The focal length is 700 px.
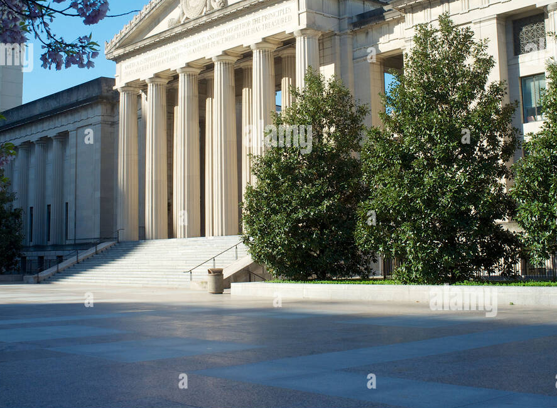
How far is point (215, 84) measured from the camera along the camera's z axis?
4236cm

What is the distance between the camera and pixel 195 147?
44900 millimetres

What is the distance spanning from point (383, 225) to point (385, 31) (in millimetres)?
16592

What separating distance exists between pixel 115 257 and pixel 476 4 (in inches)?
1039

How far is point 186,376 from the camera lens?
8464 mm

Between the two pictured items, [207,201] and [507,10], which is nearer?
[507,10]

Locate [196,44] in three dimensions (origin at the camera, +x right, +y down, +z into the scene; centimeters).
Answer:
(-519, -1003, 4384)

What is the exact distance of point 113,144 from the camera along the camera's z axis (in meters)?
55.9

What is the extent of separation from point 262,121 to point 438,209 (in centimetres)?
1804

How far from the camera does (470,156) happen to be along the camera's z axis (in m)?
22.7

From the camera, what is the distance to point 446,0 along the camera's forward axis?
1288 inches

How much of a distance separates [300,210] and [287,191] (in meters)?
1.00

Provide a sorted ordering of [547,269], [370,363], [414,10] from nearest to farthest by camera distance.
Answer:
[370,363]
[547,269]
[414,10]

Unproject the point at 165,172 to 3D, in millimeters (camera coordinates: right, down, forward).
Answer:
(-7528, -2119, 46762)

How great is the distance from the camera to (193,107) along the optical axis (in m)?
45.0

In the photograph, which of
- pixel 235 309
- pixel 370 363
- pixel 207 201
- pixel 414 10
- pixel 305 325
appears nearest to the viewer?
pixel 370 363

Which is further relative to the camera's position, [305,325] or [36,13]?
[305,325]

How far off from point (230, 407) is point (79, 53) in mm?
4281

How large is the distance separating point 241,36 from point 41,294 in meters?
19.5

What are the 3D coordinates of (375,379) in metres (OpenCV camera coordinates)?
(1.15, 2.07, 8.42)

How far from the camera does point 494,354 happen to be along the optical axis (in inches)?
405

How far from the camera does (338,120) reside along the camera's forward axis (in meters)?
28.3

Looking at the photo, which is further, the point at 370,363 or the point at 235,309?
the point at 235,309
